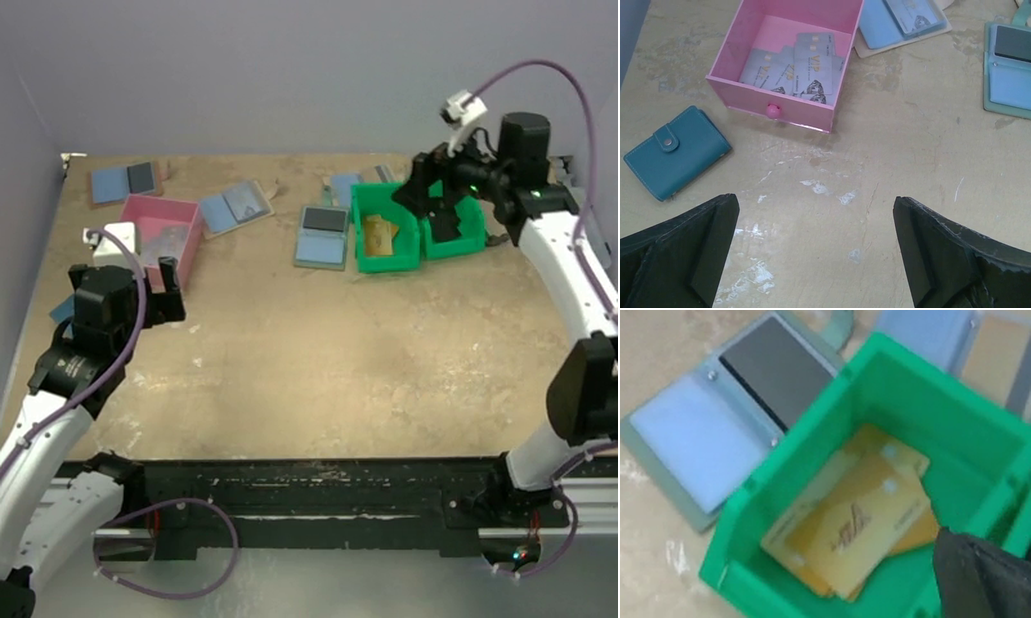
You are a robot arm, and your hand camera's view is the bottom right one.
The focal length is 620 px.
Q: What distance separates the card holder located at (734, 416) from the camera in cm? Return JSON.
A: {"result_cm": 44.1}
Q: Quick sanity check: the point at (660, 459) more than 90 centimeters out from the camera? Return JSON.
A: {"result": false}
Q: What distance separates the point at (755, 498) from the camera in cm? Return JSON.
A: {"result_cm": 35.2}
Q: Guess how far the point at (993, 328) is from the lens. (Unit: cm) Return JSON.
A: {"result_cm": 46.1}
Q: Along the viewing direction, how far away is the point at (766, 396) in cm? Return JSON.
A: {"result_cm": 44.3}
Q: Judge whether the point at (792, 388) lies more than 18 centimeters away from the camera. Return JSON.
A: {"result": true}
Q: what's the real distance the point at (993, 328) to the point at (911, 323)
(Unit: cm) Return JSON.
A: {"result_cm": 5.9}
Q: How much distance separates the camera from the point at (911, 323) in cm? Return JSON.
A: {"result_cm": 46.7}
